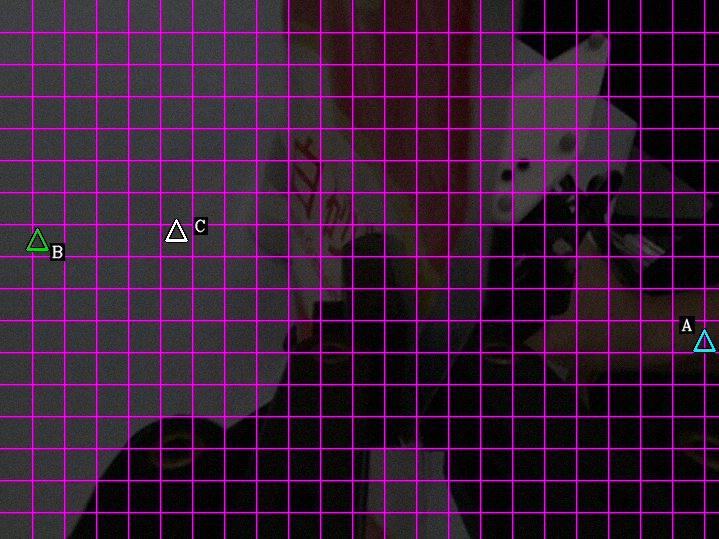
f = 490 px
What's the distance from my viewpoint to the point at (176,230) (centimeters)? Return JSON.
{"answer_cm": 30.9}
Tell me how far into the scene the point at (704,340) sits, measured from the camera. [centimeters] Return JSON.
{"answer_cm": 28.6}
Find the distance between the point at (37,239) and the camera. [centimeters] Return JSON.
{"answer_cm": 27.6}
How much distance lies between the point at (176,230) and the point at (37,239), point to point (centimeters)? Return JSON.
{"answer_cm": 7.9}
